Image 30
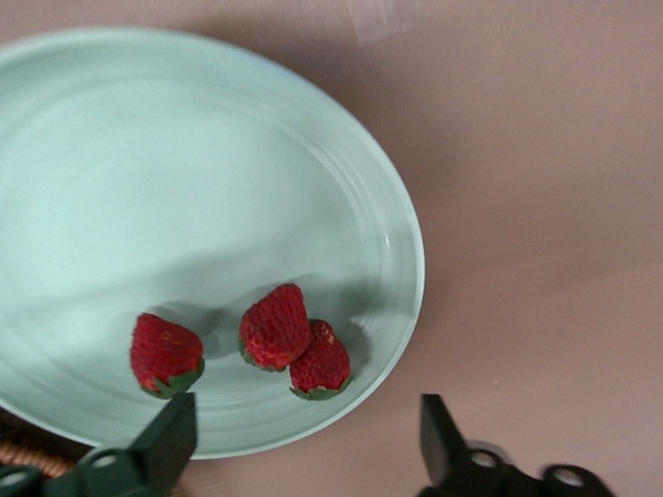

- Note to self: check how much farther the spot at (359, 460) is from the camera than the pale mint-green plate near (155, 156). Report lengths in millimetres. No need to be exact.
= 113
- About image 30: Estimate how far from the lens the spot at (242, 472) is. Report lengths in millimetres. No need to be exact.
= 260
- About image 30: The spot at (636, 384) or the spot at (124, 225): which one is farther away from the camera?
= spot at (636, 384)
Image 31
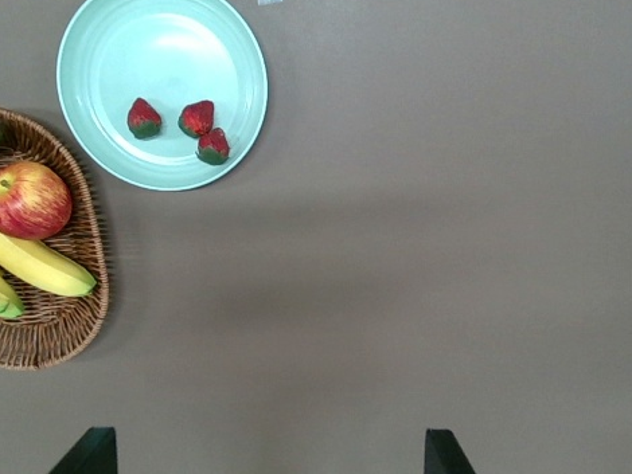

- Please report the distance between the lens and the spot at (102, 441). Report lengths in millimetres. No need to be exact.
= 138
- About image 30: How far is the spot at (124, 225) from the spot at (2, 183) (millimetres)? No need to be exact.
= 43
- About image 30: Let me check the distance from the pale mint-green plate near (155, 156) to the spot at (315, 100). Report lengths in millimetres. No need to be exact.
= 66
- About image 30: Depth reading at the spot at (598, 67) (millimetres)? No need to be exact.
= 160
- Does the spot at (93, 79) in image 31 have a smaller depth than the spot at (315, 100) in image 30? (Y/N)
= N.
